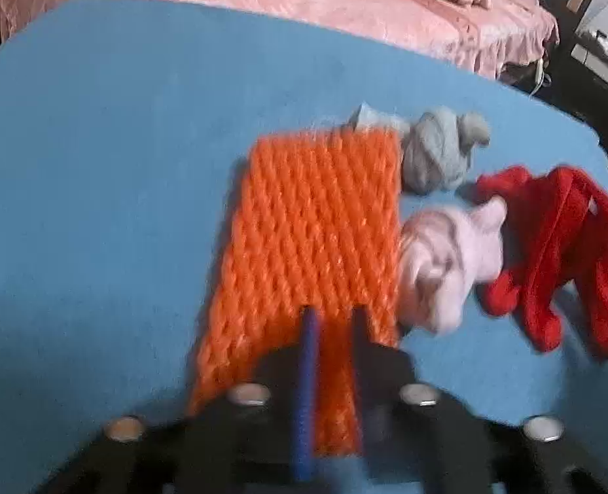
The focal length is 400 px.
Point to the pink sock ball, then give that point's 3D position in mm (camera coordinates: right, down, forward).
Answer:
[446, 260], at (51, 5, 139)

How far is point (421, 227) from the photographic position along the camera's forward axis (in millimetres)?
151

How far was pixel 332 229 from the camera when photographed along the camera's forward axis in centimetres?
14.5

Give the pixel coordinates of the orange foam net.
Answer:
(311, 237)

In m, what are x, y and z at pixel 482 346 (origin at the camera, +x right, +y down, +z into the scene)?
(0.076, 0.044, 0.159)

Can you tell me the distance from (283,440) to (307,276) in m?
0.07

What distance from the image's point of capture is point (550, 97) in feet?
4.88

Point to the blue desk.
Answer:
(69,184)

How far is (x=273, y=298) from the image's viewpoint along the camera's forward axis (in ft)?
0.44

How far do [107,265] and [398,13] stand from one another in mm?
689

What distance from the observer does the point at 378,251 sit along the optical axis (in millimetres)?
140

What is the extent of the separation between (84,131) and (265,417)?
0.596 feet

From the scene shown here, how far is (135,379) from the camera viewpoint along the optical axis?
121mm

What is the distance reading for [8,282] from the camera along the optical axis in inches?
4.98

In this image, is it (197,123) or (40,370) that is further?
(197,123)

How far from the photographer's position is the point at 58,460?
0.10 metres

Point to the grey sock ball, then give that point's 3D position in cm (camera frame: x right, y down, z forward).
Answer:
(439, 148), at (6.7, -4.9, 18.8)

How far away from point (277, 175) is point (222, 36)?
18.9 cm

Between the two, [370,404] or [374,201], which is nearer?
[370,404]

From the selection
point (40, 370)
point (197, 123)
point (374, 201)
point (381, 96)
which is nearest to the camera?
point (40, 370)

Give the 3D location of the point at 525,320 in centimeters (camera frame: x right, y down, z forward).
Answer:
(10.3, 3.6, 16.7)
